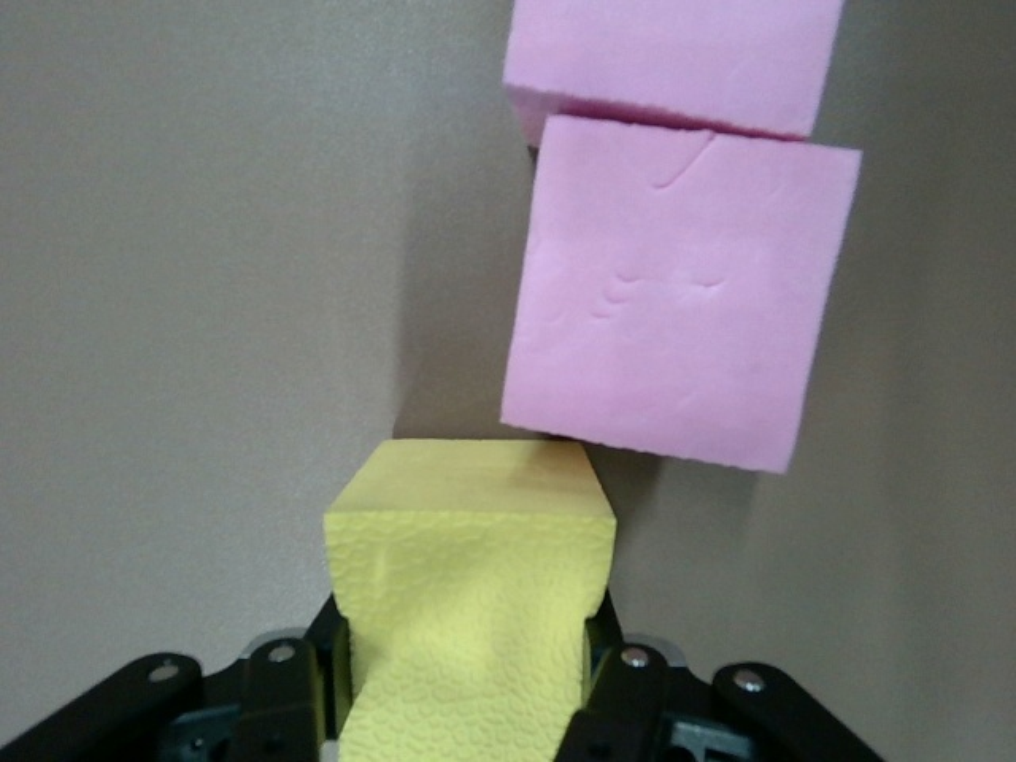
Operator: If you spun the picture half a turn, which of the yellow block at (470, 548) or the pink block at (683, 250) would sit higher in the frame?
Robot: the yellow block
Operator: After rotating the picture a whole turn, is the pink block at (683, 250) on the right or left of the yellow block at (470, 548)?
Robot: right
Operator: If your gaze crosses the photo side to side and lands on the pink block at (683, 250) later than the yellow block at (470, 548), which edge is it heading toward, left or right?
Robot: right
